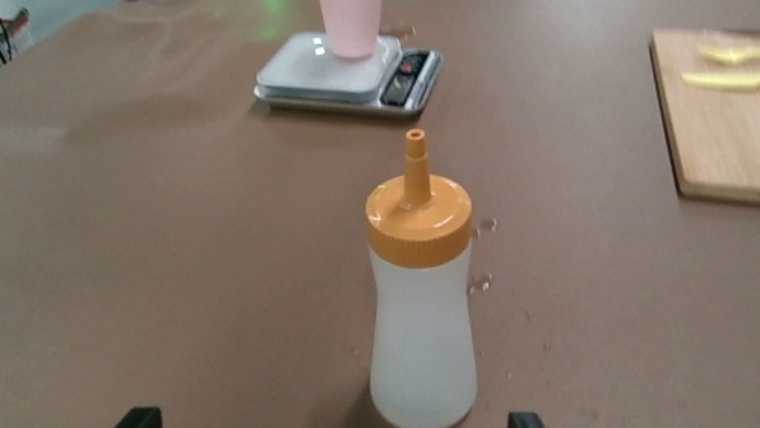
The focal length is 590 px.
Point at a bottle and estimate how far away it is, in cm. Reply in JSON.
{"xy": [420, 213], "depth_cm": 28.6}
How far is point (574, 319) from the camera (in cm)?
43.0
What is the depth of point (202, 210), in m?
0.555
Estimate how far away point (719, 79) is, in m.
0.645
